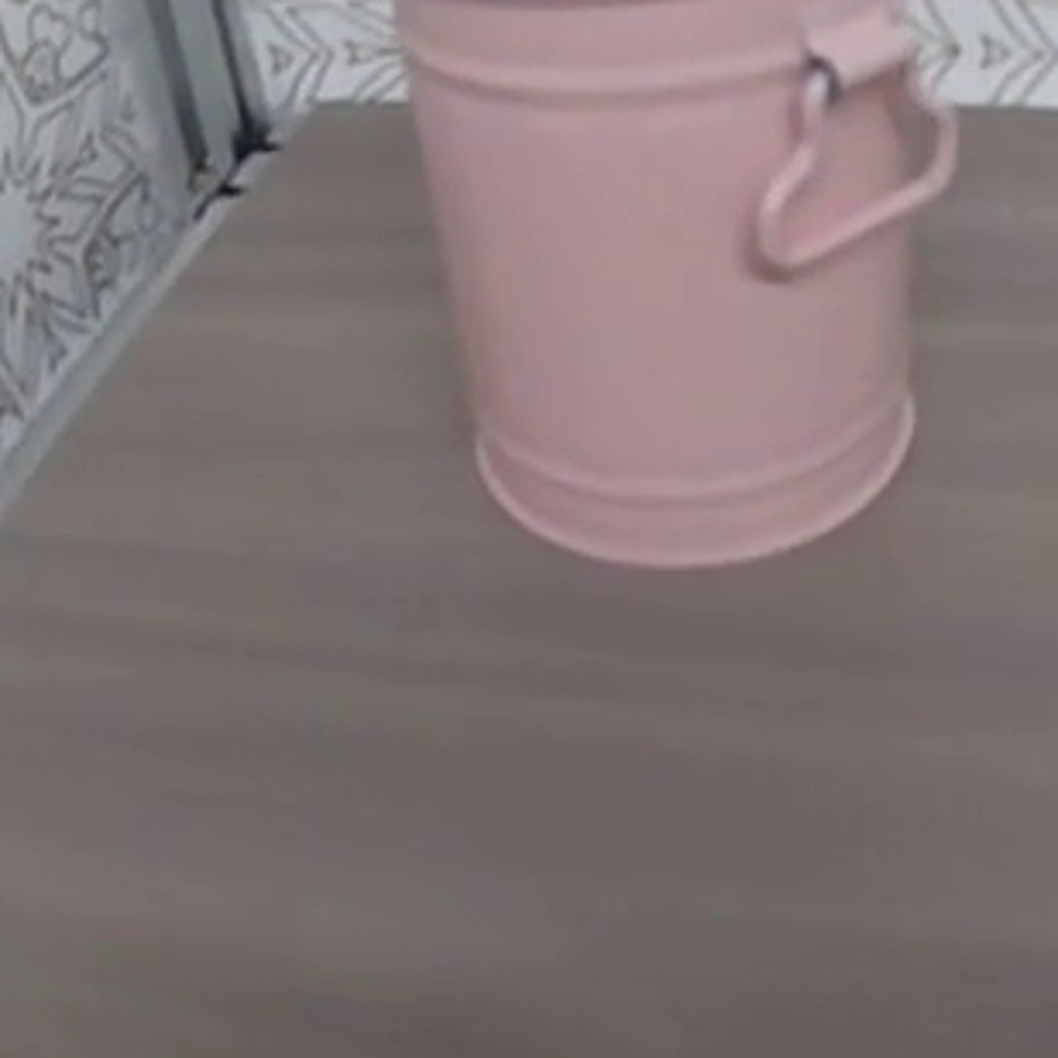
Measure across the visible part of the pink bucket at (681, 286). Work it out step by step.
Physical size ~ 9.2 cm
Edges: (444, 264), (954, 168)
Size in pixels = sqrt((954 - 444)**2 + (264 - 168)**2) = 519 px
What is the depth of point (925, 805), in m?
0.228
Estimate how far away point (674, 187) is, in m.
0.219
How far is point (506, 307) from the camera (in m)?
0.250
